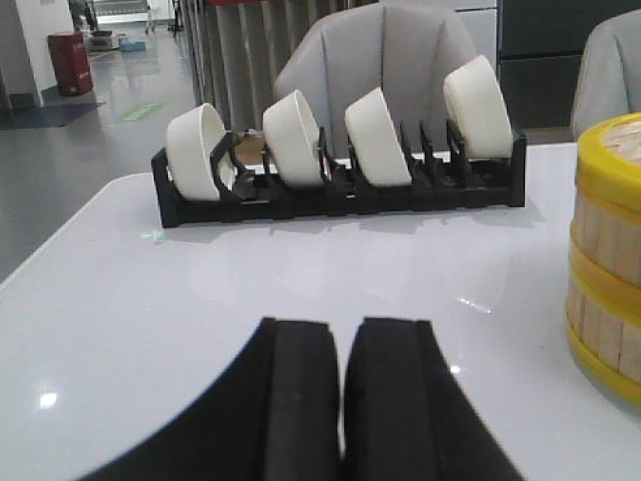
Operator: The black rack seen at [341, 185] or the spot at pixel [550, 467]: which one is nearer the camera? Answer in a sentence.
Robot: Of the two, the black rack seen at [341, 185] and the spot at pixel [550, 467], the one nearest the camera is the spot at pixel [550, 467].
Operator: camera distance: the spot at pixel [78, 408] less than the spot at pixel [20, 339]?
Robot: Yes
Operator: Can you tell how far the spot at pixel [146, 439] is from the camera? Tell me briefly.
Robot: The depth of the spot at pixel [146, 439] is 7.9 cm.
Operator: Work out how far the spot at pixel [179, 325] is from the camera's viewpoint. Answer in a sentence.
Robot: From the viewpoint of this photo, the spot at pixel [179, 325] is 52.4 cm away.
Operator: What's the camera's distance to the spot at pixel [215, 372]? Answer in a sentence.
Robot: Judging by eye, the spot at pixel [215, 372] is 45.8 cm from the camera.
Operator: Let me know the depth of the spot at pixel [378, 412]. Answer in a sentence.
Robot: The estimated depth of the spot at pixel [378, 412] from the camera is 8.9 cm.
Operator: what's the real distance the black rack seen at [341, 185] to the spot at pixel [215, 372]
Answer in a sentence.
Robot: The distance of the black rack seen at [341, 185] from the spot at pixel [215, 372] is about 31.4 cm.
